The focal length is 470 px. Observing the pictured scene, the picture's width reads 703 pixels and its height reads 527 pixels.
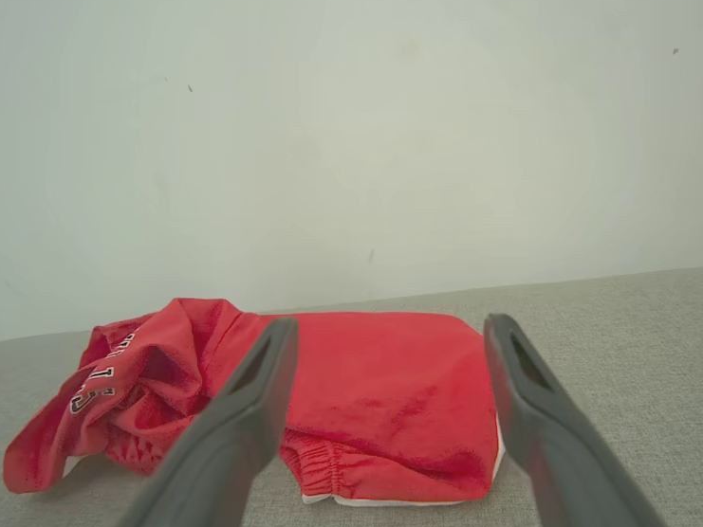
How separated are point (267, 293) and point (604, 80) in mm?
512

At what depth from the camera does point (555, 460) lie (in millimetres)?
67

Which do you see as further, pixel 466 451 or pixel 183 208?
pixel 183 208

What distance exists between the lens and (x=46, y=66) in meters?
0.66

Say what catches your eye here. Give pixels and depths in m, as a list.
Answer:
- garment [369, 406]: 0.237 m

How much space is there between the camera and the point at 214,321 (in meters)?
0.31

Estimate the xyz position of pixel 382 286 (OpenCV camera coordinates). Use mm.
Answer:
(45, 33, 655)

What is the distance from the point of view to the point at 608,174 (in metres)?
0.55

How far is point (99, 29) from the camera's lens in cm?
63.2

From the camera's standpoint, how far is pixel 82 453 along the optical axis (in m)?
0.27

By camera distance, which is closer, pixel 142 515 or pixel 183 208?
pixel 142 515

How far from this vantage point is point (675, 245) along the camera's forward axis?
0.55m

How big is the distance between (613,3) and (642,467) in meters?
0.50

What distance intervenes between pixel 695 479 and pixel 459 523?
12.0cm

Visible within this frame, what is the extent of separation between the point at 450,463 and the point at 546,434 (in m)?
0.16

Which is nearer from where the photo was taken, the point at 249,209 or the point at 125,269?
the point at 249,209

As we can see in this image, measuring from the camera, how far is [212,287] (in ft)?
2.32

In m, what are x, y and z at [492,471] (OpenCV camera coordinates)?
(0.068, 0.100, 0.209)
